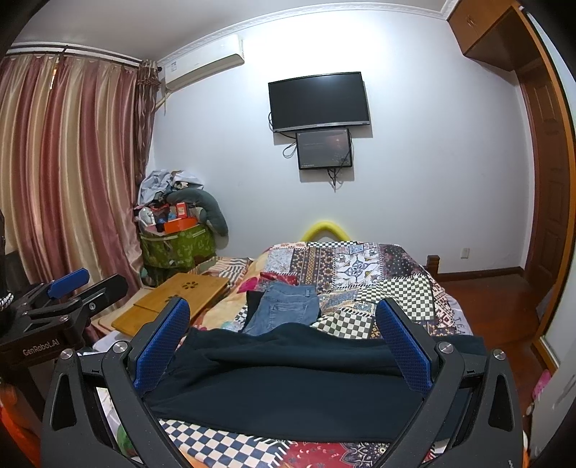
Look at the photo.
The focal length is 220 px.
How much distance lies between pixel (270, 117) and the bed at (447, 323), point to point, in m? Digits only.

1.73

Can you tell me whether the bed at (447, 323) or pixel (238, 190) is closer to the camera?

bed at (447, 323)

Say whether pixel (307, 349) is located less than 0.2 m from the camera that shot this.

no

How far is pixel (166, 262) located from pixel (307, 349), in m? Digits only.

1.62

